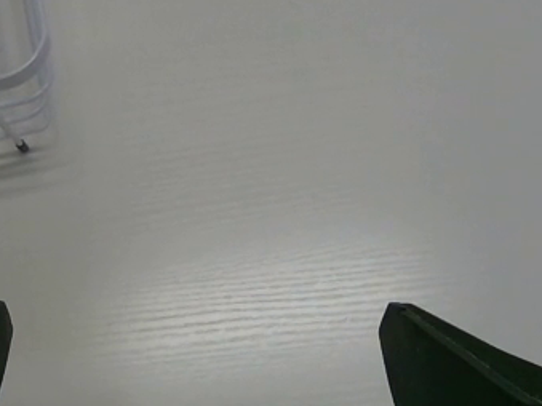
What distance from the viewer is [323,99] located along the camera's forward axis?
380 millimetres

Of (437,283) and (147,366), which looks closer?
(147,366)

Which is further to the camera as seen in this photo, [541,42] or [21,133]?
[541,42]

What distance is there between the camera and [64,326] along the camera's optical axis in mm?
320

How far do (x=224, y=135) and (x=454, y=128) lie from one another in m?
0.137

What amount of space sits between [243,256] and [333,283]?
0.051 m

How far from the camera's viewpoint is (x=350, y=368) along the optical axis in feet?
1.108

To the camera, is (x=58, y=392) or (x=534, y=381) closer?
(x=534, y=381)

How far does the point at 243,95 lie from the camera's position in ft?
1.225

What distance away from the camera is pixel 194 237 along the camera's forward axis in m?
0.345

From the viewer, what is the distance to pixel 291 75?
38.1 cm

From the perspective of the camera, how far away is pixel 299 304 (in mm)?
343

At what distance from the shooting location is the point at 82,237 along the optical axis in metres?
0.335

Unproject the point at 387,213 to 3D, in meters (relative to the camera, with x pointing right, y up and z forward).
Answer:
(0.065, -0.006, 0.366)

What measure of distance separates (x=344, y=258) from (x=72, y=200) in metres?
0.154

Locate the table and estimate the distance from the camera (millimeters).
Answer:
(317,77), 384 millimeters

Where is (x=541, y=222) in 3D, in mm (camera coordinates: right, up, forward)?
(154, -12, 379)

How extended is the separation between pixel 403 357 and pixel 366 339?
0.212 m
